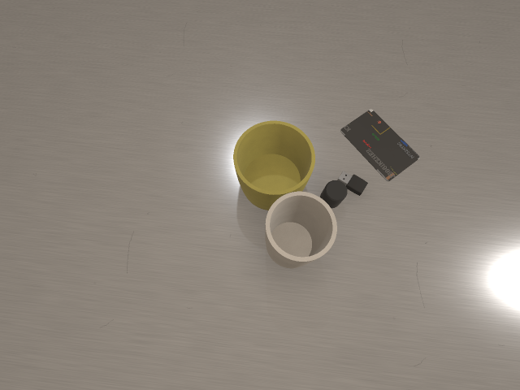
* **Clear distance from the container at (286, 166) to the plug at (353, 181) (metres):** 0.040 m
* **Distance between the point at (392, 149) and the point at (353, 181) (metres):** 0.071 m
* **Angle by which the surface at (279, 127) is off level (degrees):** 88°
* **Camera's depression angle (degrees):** 71°
